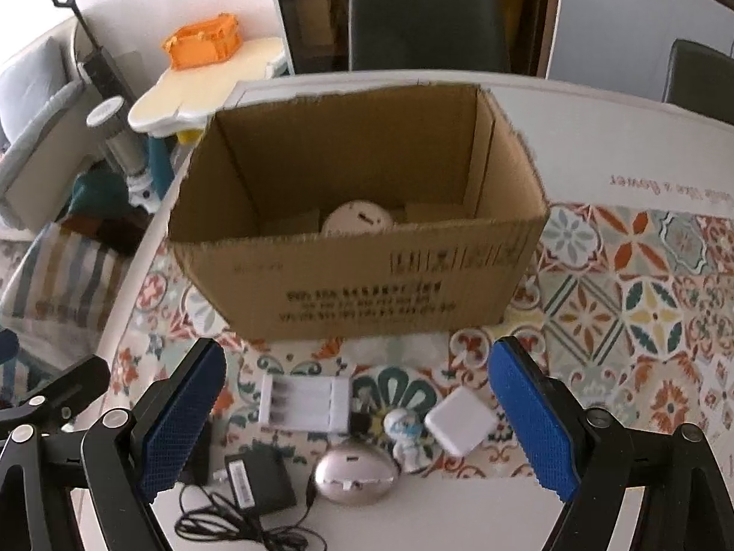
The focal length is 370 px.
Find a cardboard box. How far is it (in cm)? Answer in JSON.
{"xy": [436, 154], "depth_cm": 33.2}
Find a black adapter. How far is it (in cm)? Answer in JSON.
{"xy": [259, 480], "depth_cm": 22.7}
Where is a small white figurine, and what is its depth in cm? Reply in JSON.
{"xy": [403, 426], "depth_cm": 24.8}
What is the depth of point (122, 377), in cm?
31.0
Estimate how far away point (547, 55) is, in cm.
93.0
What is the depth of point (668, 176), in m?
0.396
